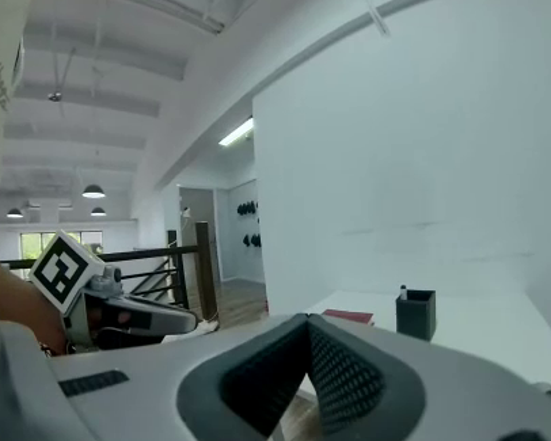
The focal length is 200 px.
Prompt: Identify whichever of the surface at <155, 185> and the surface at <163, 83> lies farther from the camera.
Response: The surface at <155, 185>.

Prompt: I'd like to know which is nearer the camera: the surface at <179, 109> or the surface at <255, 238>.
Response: The surface at <179, 109>.

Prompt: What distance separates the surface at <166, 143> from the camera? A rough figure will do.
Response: 2.9 meters.

